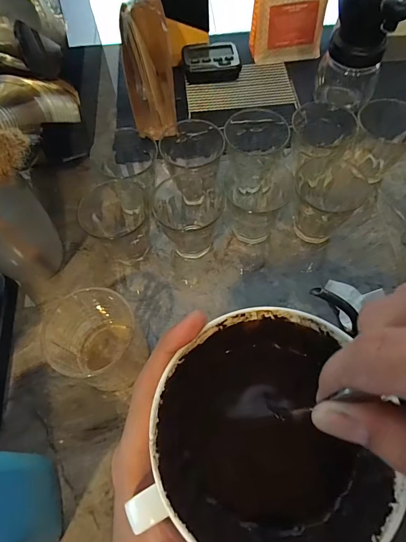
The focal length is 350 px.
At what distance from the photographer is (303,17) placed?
56.1 centimetres

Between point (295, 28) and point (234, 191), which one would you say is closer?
point (234, 191)

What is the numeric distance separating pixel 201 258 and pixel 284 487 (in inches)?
11.84

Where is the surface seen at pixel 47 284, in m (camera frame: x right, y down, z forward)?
(-0.188, 0.016, 0.426)

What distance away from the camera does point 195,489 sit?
0.163 m

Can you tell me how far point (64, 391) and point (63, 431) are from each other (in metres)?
0.040

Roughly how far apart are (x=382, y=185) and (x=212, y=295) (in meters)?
0.283

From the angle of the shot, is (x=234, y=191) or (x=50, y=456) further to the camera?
(x=234, y=191)

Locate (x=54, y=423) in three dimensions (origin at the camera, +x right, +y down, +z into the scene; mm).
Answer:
(-151, 156, 360)

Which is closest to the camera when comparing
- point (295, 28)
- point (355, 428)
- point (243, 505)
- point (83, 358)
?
point (355, 428)

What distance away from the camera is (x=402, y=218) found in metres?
0.458

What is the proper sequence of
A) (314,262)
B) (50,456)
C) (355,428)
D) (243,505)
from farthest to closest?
1. (314,262)
2. (50,456)
3. (243,505)
4. (355,428)

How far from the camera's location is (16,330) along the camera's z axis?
0.410 meters

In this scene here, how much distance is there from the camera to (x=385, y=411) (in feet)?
0.363

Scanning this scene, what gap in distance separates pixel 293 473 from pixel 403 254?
348mm

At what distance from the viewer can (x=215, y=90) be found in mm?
513

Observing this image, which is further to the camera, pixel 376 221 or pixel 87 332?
pixel 376 221

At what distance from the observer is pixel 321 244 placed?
44.5 cm

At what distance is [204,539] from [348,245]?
14.89 inches

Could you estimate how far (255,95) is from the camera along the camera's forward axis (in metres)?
0.506

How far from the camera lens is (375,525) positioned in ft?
0.474

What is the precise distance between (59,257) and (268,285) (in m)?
0.256

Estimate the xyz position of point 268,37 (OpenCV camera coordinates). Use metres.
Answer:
(0.107, -0.381, 0.577)
